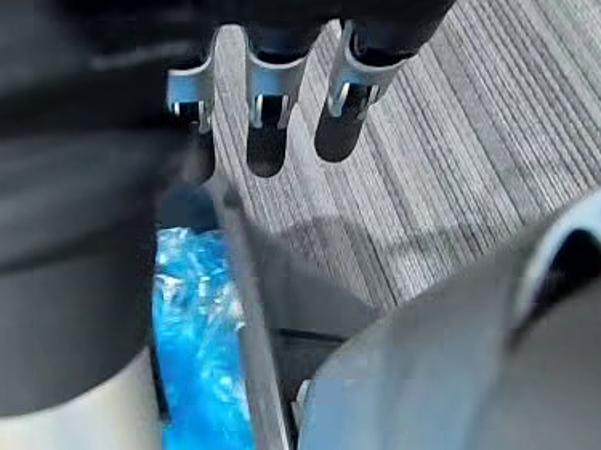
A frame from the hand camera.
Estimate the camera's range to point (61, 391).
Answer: About 0.057 m
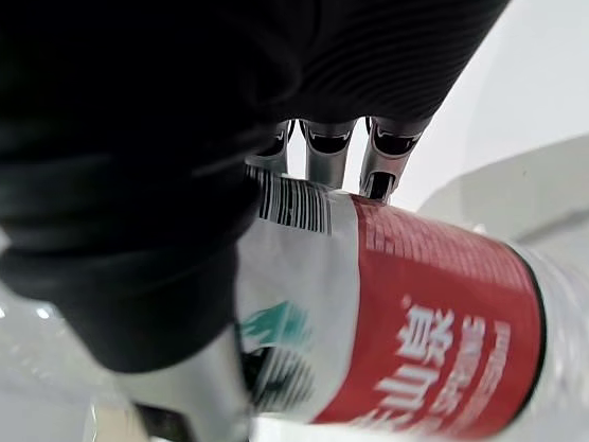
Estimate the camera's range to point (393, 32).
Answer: About 0.055 m
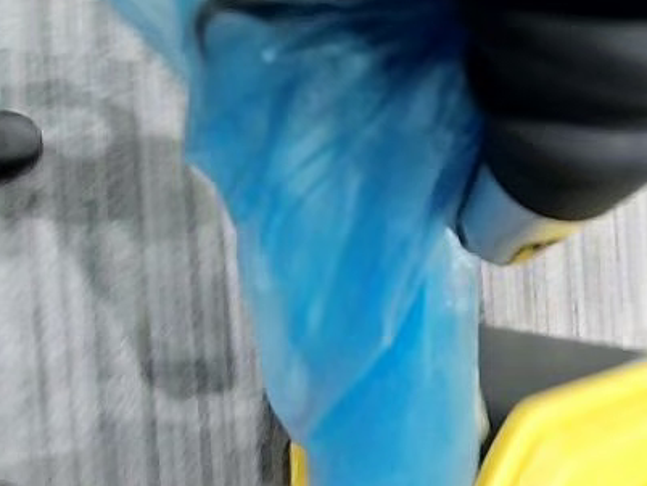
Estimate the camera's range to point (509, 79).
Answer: About 0.057 m
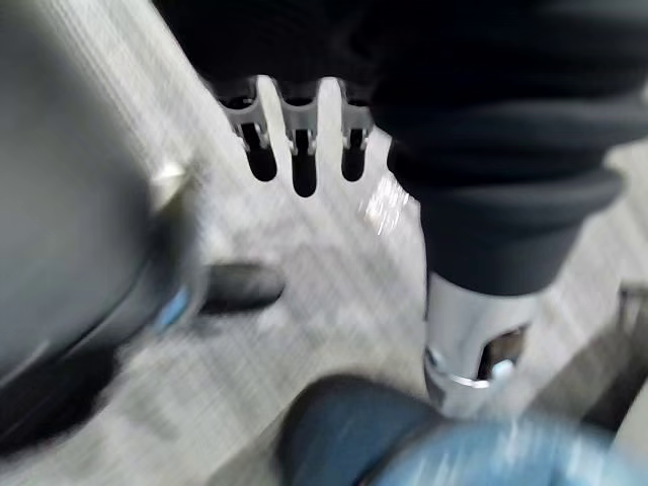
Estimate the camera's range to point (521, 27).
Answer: About 0.034 m
